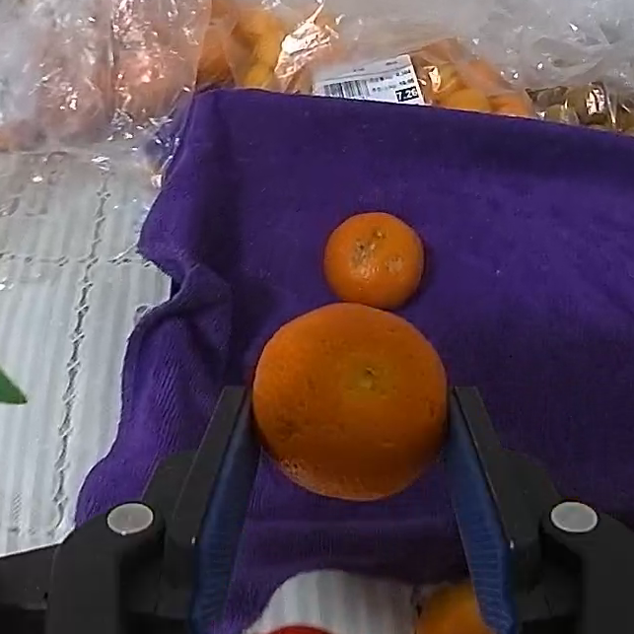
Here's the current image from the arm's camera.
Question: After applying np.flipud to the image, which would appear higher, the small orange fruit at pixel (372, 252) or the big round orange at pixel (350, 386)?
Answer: the big round orange

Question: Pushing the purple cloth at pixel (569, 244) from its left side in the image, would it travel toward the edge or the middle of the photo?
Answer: the edge

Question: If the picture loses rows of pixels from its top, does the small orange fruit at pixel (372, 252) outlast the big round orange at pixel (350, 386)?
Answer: no

